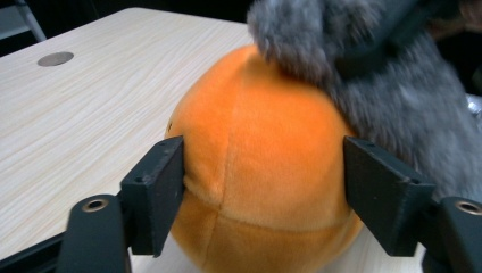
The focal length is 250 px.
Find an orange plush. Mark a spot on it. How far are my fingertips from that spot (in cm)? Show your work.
Where the fingertips would meet: pixel (262, 153), depth ≈ 11.4 cm
Orange plush: pixel (266, 220), depth ≈ 8.0 cm
Ahead = object depth − fingertip depth = 8.0 − 11.4 = -3.4 cm
Right of the fingertips ≈ -0.1 cm
Down from the fingertips ≈ 1.9 cm
Total distance = √(ahead² + right² + down²) = √((-3.4)² + (-0.1)² + 1.9²) = 3.9 cm
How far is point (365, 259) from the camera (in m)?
0.163
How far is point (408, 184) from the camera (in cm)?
6.4
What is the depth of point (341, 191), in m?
0.090
